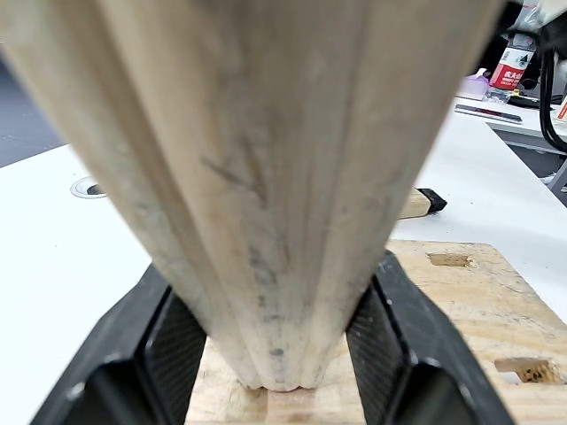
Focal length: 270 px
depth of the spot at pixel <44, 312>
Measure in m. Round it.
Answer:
0.17
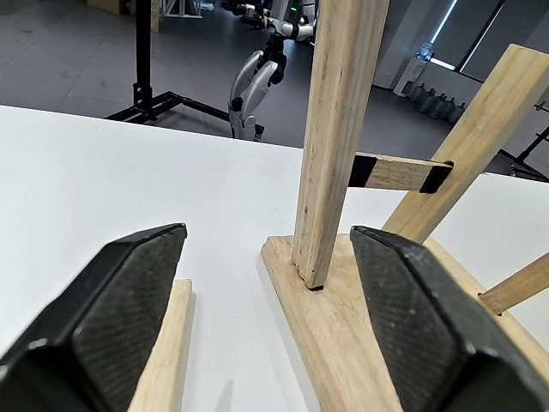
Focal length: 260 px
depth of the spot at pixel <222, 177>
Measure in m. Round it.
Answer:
0.37
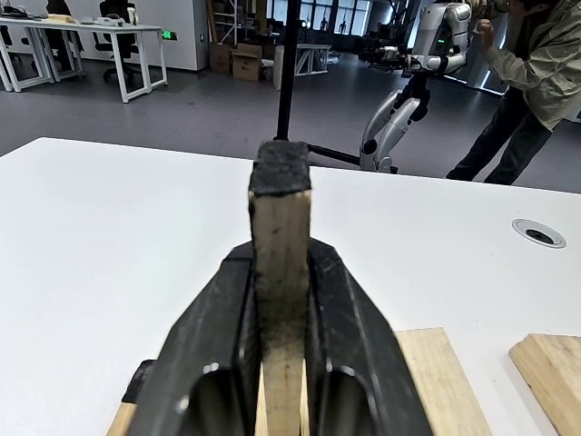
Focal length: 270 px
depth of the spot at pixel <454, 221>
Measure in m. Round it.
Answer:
0.35
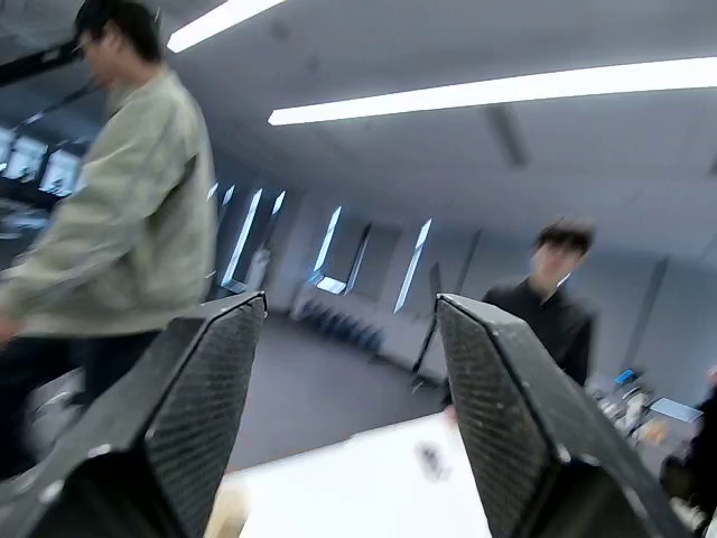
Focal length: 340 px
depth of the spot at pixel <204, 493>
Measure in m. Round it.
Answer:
0.06
